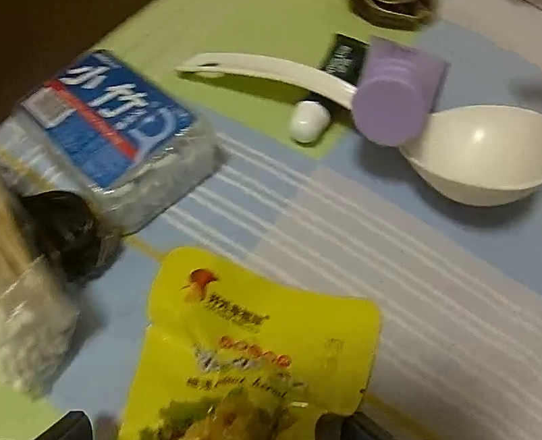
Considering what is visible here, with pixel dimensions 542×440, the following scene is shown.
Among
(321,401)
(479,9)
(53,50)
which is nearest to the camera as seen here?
(321,401)

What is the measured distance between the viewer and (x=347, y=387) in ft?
0.517

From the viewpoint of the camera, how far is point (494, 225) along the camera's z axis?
20.1cm

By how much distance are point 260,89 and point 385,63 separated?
0.078 metres

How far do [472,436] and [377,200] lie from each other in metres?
0.101

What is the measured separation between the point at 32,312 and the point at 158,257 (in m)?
0.058

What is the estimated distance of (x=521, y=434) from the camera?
15.4 cm

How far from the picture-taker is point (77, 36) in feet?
0.824

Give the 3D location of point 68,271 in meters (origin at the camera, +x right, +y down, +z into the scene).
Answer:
(-0.076, 0.018, 0.179)

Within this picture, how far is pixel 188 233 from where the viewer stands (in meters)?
0.200

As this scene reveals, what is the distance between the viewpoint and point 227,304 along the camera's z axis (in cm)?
17.2

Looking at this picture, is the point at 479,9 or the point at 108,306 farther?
the point at 479,9

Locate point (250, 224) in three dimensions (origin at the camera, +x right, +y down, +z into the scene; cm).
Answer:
(-0.8, 0.2, 20.2)

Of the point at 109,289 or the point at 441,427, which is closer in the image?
the point at 441,427

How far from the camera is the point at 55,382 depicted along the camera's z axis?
0.167m

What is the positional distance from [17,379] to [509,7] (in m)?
0.350

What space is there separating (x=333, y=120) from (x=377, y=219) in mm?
56

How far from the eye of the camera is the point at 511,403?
161mm

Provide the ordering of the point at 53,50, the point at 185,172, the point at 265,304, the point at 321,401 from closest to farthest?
the point at 321,401 < the point at 265,304 < the point at 185,172 < the point at 53,50

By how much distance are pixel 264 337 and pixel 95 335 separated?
6.4 cm

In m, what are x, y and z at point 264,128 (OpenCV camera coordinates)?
(-0.003, -0.042, 0.230)

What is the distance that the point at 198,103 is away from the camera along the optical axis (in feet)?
0.787
